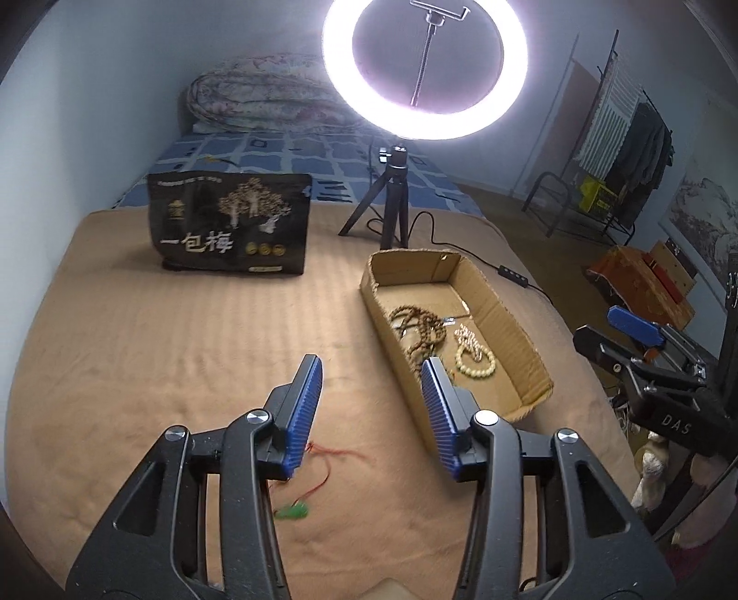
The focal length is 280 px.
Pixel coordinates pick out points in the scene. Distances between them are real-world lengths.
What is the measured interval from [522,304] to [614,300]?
4.555ft

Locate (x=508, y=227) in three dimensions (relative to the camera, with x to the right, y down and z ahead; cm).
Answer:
(82.3, -38.5, 153.4)

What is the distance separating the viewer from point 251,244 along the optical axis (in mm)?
355

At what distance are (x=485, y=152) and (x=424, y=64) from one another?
1766 mm

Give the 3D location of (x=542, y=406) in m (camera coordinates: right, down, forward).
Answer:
(0.245, 0.162, 0.327)

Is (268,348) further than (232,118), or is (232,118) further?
(232,118)

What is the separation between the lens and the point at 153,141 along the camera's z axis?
0.592 metres

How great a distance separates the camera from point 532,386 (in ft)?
1.009

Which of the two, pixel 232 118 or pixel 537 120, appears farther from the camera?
pixel 537 120

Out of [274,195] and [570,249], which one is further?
[570,249]

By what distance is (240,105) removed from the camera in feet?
2.579

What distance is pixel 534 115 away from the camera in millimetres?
1490

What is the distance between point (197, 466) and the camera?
0.061m

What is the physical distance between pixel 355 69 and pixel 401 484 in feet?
1.494

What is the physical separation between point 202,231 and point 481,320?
0.415m

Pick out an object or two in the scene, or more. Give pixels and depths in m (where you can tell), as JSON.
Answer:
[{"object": "tan-blanketed bed", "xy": [162, 351], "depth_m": 0.263}, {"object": "ring light", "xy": [425, 69]}, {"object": "black bag", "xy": [231, 226], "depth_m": 0.339}]

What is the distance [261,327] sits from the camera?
0.328 m

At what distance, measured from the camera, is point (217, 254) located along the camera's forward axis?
35.2 centimetres
